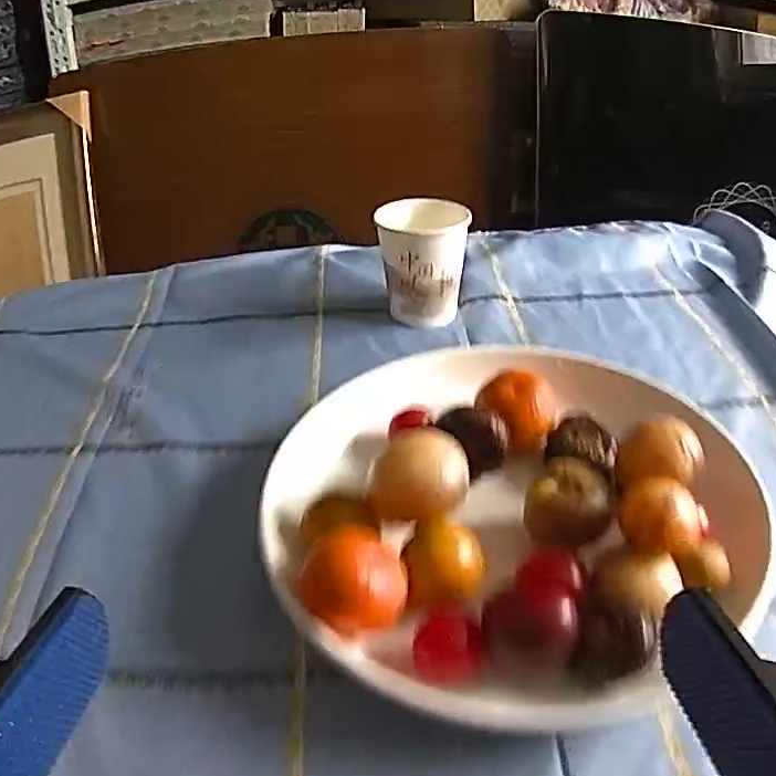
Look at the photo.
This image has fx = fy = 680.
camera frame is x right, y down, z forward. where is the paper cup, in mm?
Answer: (27, -127, 474)
